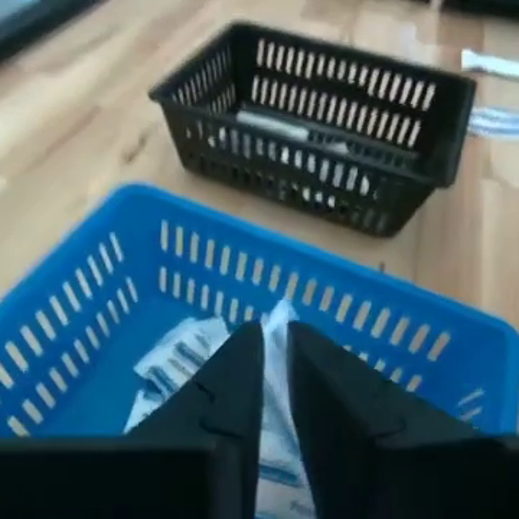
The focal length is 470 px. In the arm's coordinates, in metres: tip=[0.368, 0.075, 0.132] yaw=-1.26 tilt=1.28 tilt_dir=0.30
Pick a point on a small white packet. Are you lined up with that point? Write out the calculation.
Small white packet: at (511, 69)
Going straight down, the gripper lands at: (259, 483)
Error right in the picture ≈ 0.224 m
Error up in the picture ≈ 0.339 m
Picture right, in the arm's axes = (cos(yaw), sin(yaw)) = (cos(-1.26), sin(-1.26)) = (0.306, -0.952)
Picture up, in the arm's axes = (-sin(yaw), cos(yaw)) = (0.952, 0.306)
Move = error right × picture right + error up × picture up = 0.224 × (0.306, -0.952) + 0.339 × (0.952, 0.306) = (0.391, -0.110) m
New position = tip + move = (0.368, 0.075) + (0.391, -0.110) = (0.759, -0.035) m
Distance to move = √(0.391² + (-0.110)²) = 0.406 m
Lined up (within 0.02 m)? 0.406 ≥ 0.02, so no
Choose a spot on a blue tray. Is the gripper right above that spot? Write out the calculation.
Blue tray: at (162, 261)
Going straight down, the gripper lands at: (259, 483)
Error right in the picture ≈ -0.040 m
Error up in the picture ≈ 0.087 m
Picture right, in the arm's axes = (cos(yaw), sin(yaw)) = (cos(-1.26), sin(-1.26)) = (0.306, -0.952)
Picture up, in the arm's axes = (-sin(yaw), cos(yaw)) = (0.952, 0.306)
Move = error right × picture right + error up × picture up = -0.040 × (0.306, -0.952) + 0.087 × (0.952, 0.306) = (0.071, 0.065) m
New position = tip + move = (0.368, 0.075) + (0.071, 0.065) = (0.439, 0.140) m
Distance to move = √(0.071² + 0.065²) = 0.096 m
Lined up (within 0.02 m)? 0.096 ≥ 0.02, so no
